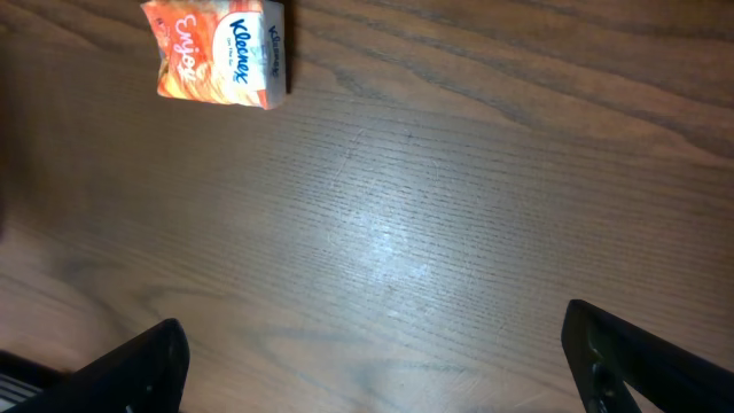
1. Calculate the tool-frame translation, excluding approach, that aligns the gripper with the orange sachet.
left by 7.2 cm, up by 7.1 cm
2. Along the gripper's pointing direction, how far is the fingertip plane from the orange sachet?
~12.7 cm
